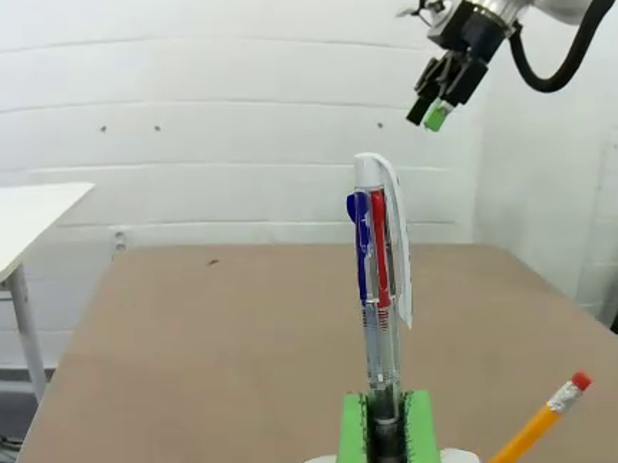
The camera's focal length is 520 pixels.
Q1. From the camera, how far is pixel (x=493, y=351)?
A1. The camera is 0.48 m from pixel (x=493, y=351).

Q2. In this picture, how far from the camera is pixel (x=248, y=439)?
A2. Maybe 0.35 m.

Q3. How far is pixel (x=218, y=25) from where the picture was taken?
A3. It's roughly 1.44 m from the lens.

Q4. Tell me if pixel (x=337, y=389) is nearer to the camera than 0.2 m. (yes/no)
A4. No.

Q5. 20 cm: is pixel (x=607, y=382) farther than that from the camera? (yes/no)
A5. Yes.

